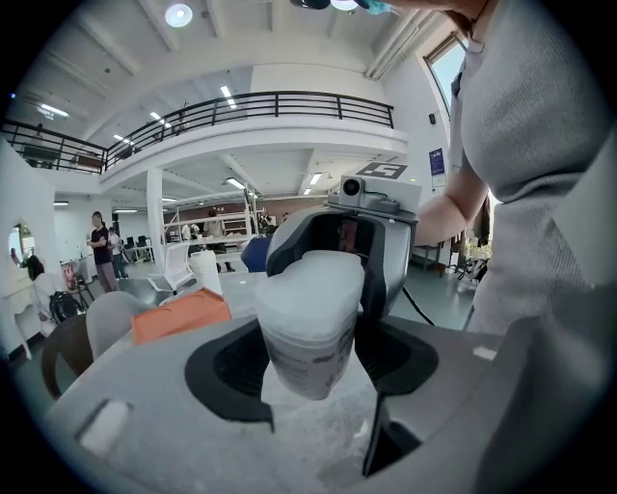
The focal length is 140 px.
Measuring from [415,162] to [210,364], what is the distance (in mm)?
3615

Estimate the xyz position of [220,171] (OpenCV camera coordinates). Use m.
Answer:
(-2.608, -2.068, 3.575)

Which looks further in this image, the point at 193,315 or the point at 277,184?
the point at 277,184

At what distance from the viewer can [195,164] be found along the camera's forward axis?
2789 mm

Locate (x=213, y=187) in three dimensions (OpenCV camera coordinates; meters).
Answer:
(-3.735, -2.122, 4.816)

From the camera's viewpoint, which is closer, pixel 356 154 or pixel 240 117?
pixel 240 117

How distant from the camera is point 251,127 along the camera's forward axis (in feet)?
6.483

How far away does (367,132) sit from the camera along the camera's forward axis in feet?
7.526

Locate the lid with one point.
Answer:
(310, 281)

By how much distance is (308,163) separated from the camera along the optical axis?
11.406 ft

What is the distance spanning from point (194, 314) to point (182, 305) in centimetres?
7.1

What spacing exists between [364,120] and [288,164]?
7.422 feet

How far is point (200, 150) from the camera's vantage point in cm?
196.2

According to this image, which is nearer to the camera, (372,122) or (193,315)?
(193,315)

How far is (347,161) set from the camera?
384.2cm

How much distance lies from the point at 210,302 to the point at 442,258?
3.144 metres

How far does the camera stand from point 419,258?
95.33 inches

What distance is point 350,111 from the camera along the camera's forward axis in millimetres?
2396
